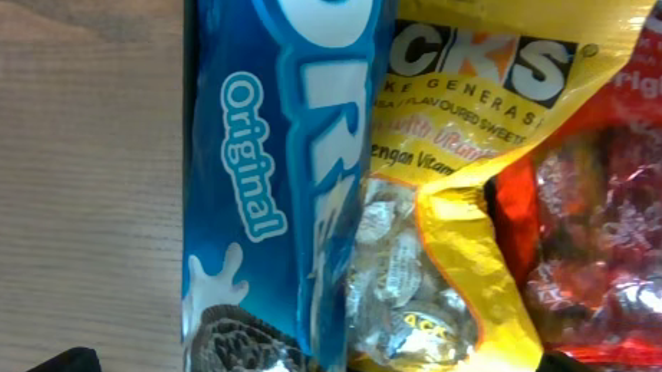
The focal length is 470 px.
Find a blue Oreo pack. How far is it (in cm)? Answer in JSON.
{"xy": [295, 7], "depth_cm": 9.0}
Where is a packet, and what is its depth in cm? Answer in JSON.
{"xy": [499, 61], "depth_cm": 12.5}
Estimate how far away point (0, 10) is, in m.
0.18
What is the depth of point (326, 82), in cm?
9.4
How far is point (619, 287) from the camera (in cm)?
14.3
